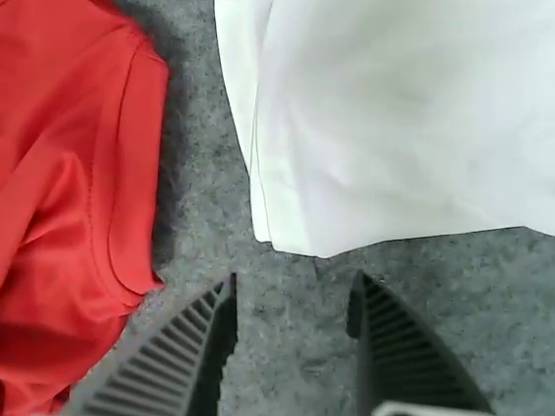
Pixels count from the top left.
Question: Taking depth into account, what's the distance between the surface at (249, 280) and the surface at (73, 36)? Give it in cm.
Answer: ~12.5 centimetres

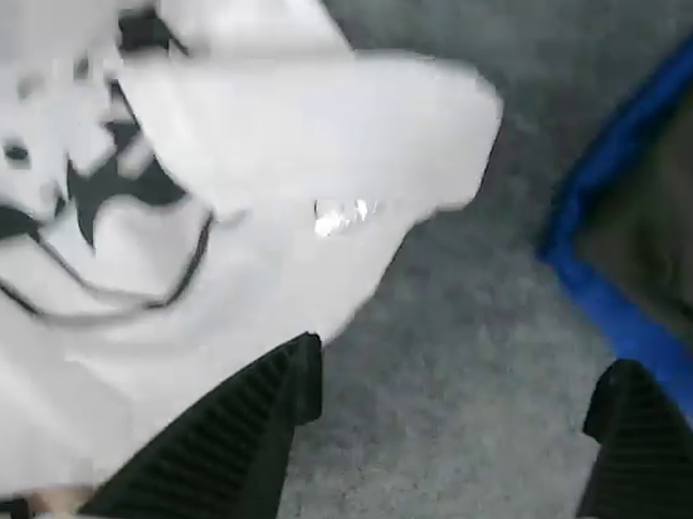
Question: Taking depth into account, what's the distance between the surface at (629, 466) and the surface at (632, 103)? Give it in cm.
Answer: ~18.3 centimetres

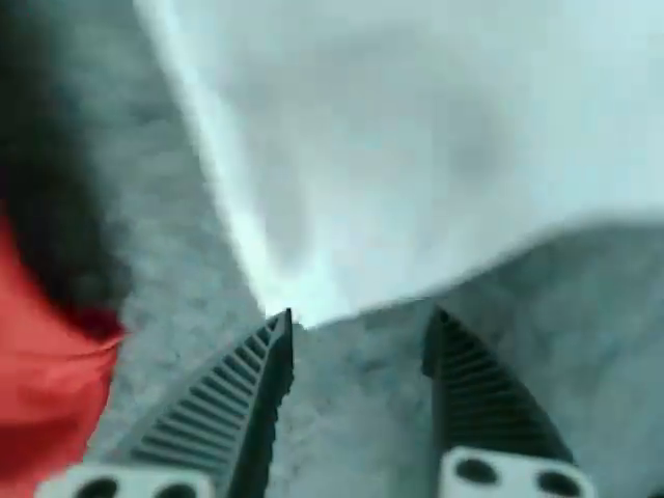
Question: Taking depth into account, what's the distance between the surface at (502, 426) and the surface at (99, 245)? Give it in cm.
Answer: ~11.9 centimetres

